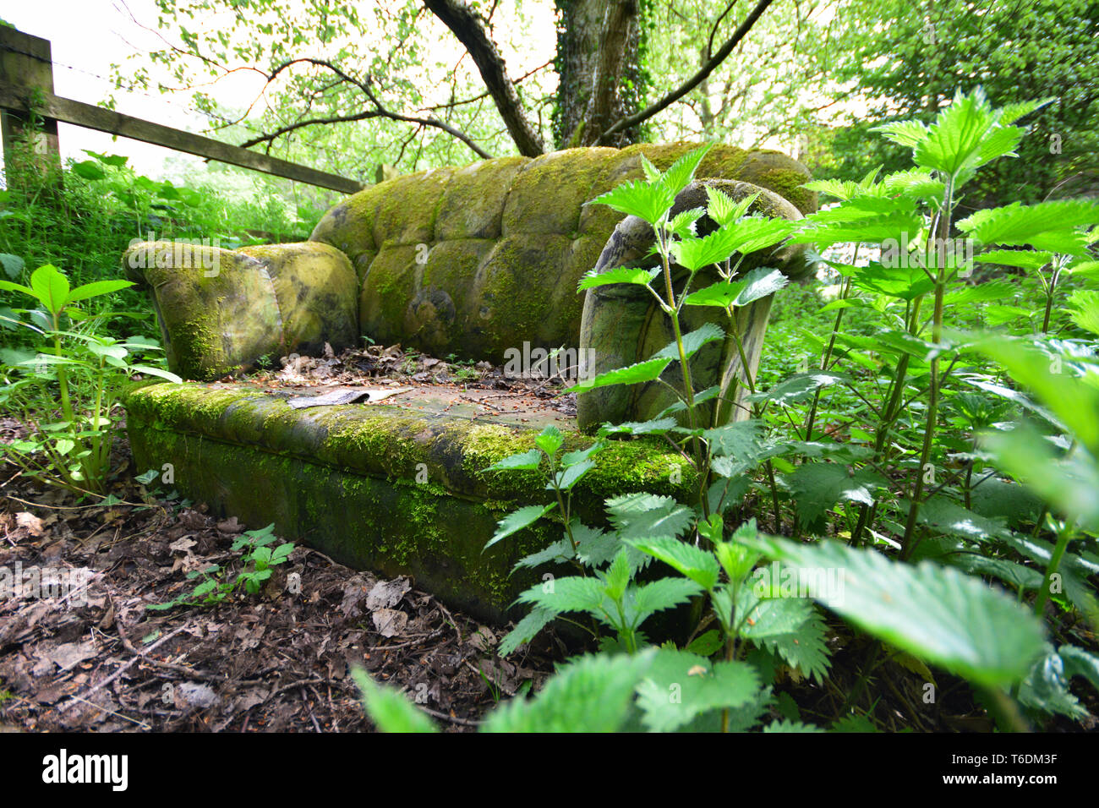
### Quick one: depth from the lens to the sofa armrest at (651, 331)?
926 mm.

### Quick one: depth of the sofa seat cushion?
1019 mm.

